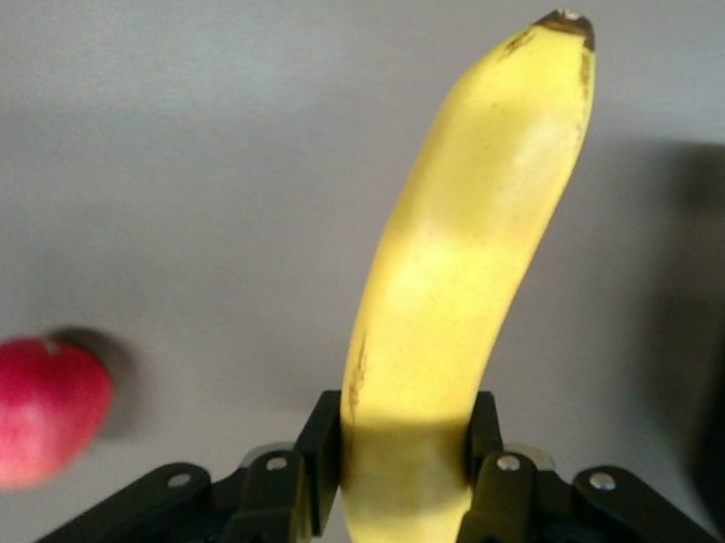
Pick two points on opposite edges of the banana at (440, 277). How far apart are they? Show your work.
True size ≈ 3.5 cm
Edge pixels: (374, 257), (511, 300)
Apparent size = √((511 - 374)² + (300 - 257)²) = 144 px
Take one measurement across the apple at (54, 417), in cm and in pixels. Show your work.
True size ≈ 7.3 cm
Edge pixels: (54, 340), (54, 475)
Apparent size = 475 - 340 = 135 px
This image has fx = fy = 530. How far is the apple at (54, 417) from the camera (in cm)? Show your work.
Depth = focal length · true size / apparent size = 530 · 7.3 / 135 = 28.7 cm
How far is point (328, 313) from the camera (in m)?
0.320
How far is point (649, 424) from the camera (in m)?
0.336
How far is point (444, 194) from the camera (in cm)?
11.8
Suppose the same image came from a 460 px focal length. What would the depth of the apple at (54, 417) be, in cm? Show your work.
Depth = focal length · true size / apparent size = 460 · 7.3 / 135 = 24.9 cm
